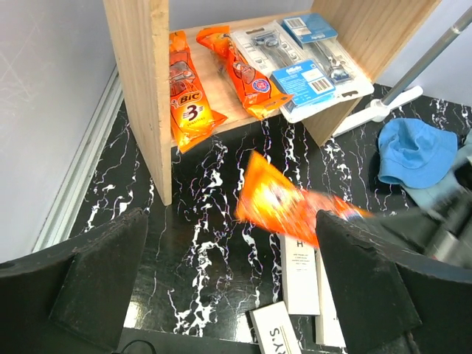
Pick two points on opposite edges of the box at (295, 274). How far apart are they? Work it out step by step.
Real size ≈ 6.1 cm
Endpoints: (282, 276), (316, 273)
Size in the image = √((316 − 282)² + (276 − 273)²) = 34 px
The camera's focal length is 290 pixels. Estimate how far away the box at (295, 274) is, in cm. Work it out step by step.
Distance = focal length × real size / size in the image = 290 × 6.1 / 34 = 52.0 cm
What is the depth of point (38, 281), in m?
0.066
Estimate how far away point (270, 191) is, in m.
0.296
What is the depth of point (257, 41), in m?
0.474
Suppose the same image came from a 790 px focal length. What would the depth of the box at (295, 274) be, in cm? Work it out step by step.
Distance = focal length × real size / size in the image = 790 × 6.1 / 34 = 141.7 cm
